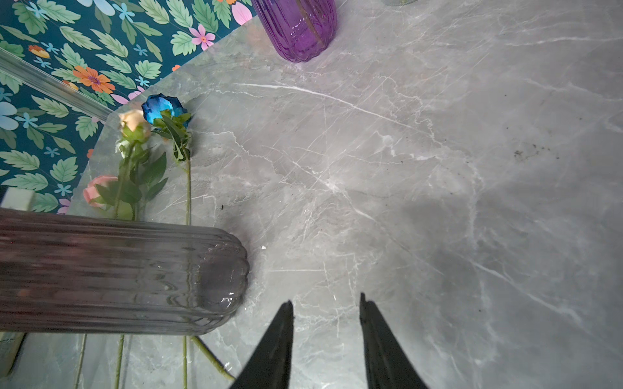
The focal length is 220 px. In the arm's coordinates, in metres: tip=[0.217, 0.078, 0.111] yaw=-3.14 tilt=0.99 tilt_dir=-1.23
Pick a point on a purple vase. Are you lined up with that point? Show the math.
Purple vase: at (299, 23)
Where the gripper would land if it went straight down: (382, 305)
Offset right in the image: about -0.063 m
Offset up in the image: about 0.327 m
Image right, in the arm's axes = (cos(yaw), sin(yaw)) = (cos(-3.14), sin(-3.14)) = (-1.000, -0.002)
Image up, in the arm's axes = (-sin(yaw), cos(yaw)) = (0.002, -1.000)
Move = offset right * image right + offset up * image up = -0.063 * (-1.000, -0.002) + 0.327 * (0.002, -1.000) = (0.064, -0.327) m
Goal = tip + move = (0.217, 0.078) + (0.064, -0.327) = (0.281, -0.249) m
Distance to move = sqrt(0.064^2 + (-0.327)^2) = 0.333 m
Lined up (within 0.02 m)? 0.333 >= 0.02, so no
